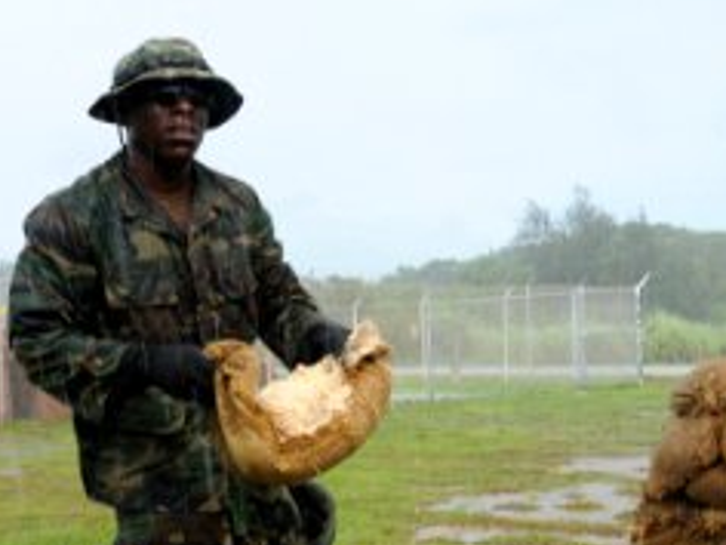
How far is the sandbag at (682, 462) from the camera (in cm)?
541.0
